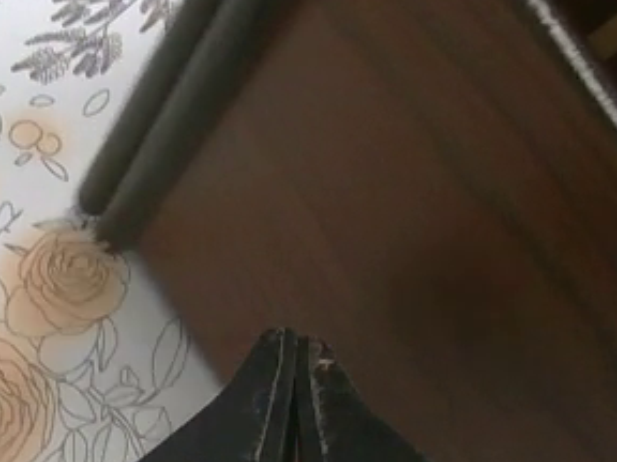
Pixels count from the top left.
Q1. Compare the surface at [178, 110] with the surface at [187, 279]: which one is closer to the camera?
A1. The surface at [178, 110]

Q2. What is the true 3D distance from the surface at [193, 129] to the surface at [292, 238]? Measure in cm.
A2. 3.1cm

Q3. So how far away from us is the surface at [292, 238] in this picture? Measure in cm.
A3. 16.8cm

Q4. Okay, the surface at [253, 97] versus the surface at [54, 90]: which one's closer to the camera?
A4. The surface at [253, 97]

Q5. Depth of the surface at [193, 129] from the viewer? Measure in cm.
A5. 17.4cm

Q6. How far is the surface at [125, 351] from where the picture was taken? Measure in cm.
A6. 20.6cm

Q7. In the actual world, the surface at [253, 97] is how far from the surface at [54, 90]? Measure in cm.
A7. 9.4cm

